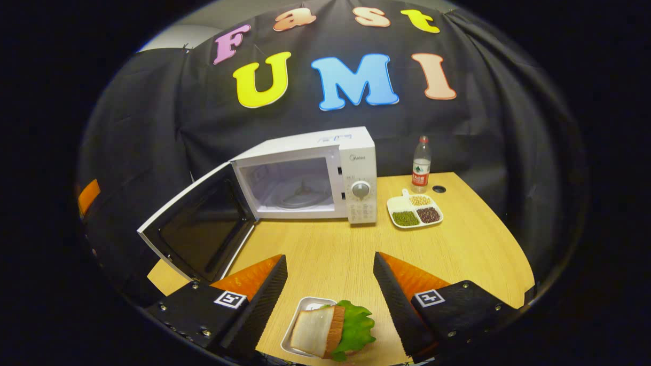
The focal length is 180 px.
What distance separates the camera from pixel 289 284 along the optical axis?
1.006 ft

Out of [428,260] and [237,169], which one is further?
[237,169]

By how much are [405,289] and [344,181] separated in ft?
1.12

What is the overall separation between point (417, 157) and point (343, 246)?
1.397 feet

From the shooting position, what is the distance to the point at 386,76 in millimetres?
592

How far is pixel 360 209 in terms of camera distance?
438 mm

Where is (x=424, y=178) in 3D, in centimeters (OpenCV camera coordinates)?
(35.6, -2.0, 54.8)

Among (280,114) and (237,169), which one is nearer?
(237,169)

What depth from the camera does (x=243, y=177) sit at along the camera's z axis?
0.47 m

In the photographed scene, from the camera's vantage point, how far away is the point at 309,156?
41.3 cm

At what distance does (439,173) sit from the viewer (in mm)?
708

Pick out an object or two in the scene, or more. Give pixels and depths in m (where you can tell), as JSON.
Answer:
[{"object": "small white tray", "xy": [307, 303], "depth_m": 0.251}, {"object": "microwave oven", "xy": [312, 176]}, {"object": "white divided dish", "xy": [416, 210], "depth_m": 0.471}, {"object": "wooden table", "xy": [467, 256], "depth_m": 0.267}, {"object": "plastic bottle", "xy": [421, 165], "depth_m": 0.535}]

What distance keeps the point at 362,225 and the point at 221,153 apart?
82.6 centimetres

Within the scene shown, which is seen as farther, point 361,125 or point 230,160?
point 361,125

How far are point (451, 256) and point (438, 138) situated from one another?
61.6cm

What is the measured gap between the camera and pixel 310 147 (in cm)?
40.7

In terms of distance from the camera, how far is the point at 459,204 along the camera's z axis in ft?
1.52

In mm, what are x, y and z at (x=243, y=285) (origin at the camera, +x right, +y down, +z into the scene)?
(-54, 75, 84)
